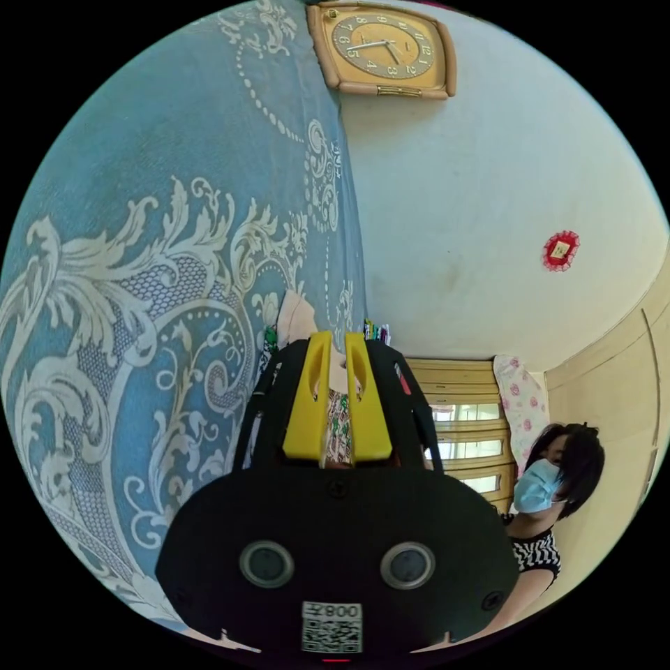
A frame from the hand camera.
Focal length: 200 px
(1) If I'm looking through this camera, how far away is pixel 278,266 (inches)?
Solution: about 8.2 in
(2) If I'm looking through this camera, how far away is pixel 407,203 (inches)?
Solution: about 25.6 in
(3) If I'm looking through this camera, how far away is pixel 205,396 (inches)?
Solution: about 4.5 in
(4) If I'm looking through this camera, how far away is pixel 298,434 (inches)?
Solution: about 2.6 in
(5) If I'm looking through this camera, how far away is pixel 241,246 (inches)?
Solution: about 5.5 in
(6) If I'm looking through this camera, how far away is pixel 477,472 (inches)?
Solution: about 54.8 in
